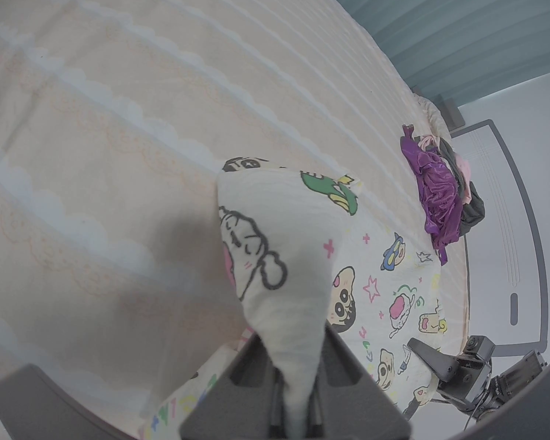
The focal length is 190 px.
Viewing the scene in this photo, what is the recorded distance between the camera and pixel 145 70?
10.5 cm

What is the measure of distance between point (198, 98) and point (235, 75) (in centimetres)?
5.2

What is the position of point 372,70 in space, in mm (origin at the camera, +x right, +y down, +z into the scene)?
(276, -441, 424)

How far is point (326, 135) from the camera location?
205 mm

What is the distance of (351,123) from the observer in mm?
249

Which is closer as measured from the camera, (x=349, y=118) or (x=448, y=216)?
(x=349, y=118)

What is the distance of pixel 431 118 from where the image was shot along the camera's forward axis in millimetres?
810

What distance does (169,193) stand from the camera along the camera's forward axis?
10.7cm

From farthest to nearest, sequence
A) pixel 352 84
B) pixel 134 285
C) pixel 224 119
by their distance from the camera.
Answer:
1. pixel 352 84
2. pixel 224 119
3. pixel 134 285

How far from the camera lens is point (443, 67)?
2.669ft

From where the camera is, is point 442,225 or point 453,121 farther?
point 453,121

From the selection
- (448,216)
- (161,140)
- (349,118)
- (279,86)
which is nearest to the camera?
(161,140)

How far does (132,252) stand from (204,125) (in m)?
0.096

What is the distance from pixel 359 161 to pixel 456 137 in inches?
59.27

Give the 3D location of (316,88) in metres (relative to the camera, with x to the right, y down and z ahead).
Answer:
(0.053, -0.176, 0.219)

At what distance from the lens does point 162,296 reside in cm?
9.3

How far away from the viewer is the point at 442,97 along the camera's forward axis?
105.5cm

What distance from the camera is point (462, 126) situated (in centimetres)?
93.5

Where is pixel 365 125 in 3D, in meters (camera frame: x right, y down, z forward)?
(0.150, -0.159, 0.277)

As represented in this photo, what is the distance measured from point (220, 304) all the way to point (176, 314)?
0.088 feet

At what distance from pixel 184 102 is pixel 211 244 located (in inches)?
4.07

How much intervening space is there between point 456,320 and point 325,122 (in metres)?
0.868

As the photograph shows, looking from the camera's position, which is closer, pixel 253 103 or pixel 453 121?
pixel 253 103
